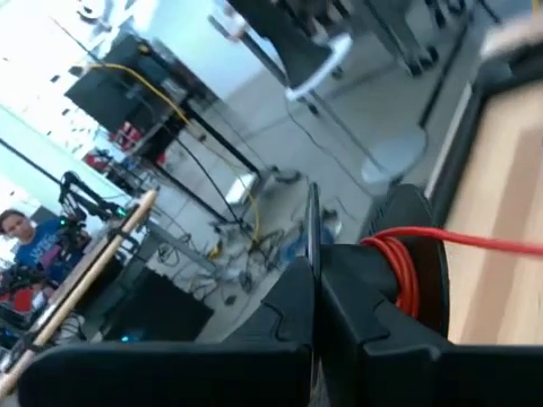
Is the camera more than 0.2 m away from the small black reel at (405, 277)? nope
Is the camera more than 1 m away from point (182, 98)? yep
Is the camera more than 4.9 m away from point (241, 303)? nope
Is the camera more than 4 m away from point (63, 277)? nope
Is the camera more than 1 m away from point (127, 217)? yep
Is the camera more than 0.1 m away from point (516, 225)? yep
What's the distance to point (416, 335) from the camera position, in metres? about 0.06 m
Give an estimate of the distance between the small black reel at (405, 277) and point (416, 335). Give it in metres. about 0.06 m
